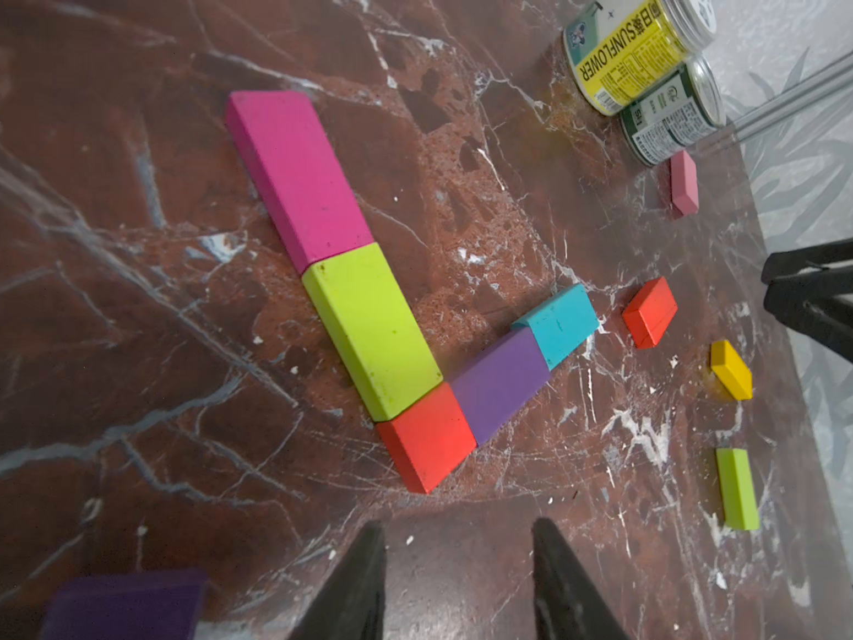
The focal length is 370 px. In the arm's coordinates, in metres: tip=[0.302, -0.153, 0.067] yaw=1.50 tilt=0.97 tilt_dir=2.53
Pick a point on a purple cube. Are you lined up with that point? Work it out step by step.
Purple cube: pixel (122, 613)
Spot straight below the gripper: (368, 513)
Offset right in the image ≈ -0.066 m
Offset up in the image ≈ -0.014 m
Image right, in the arm's axes = (cos(yaw), sin(yaw)) = (cos(1.50), sin(1.50)) = (0.071, 0.997)
Image up, in the arm's axes = (-sin(yaw), cos(yaw)) = (-0.997, 0.071)
Move = offset right × image right + offset up × image up = -0.066 × (0.071, 0.997) + (-0.014) × (-0.997, 0.071) = (0.009, -0.067) m
Target = tip + move = (0.302, -0.153) + (0.009, -0.067) = (0.311, -0.220) m
Distance to move = √(0.009² + (-0.067)²) = 0.068 m
Lined up (within 0.02 m)? 0.068 ≥ 0.02, so no
